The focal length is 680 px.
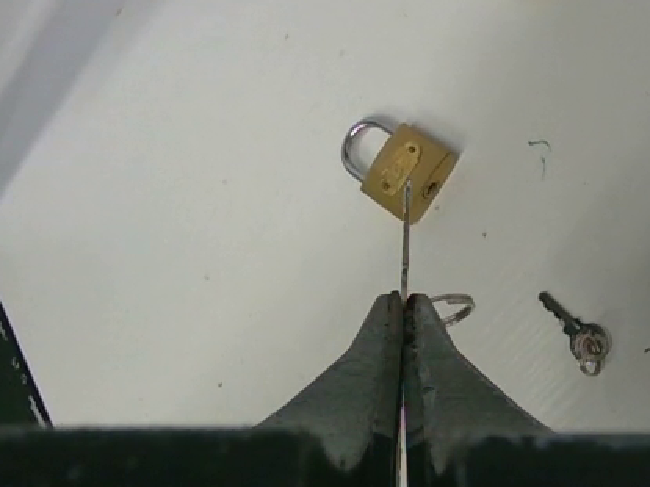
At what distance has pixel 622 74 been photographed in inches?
10.08

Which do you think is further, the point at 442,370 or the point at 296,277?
the point at 296,277

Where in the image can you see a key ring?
[455, 309]

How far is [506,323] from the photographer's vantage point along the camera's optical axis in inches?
10.45

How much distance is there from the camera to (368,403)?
8.7 centimetres

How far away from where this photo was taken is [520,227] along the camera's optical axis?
10.62 inches

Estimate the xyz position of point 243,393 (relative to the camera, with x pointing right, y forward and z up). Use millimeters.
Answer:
(-39, 343, -74)

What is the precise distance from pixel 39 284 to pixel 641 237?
1.251 feet

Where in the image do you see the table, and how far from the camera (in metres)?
[220,229], 0.377 metres

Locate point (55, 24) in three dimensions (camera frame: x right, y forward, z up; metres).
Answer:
(-0.199, 0.530, 0.164)

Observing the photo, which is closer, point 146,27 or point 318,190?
point 318,190

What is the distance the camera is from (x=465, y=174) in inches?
11.44

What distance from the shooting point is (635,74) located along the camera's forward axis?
0.253 m

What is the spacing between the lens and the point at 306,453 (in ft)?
0.123

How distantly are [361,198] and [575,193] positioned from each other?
10.4 cm

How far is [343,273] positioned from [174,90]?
182 millimetres

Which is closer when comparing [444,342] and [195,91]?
[444,342]

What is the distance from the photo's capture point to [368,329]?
0.122 m

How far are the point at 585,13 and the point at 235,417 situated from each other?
9.77 inches
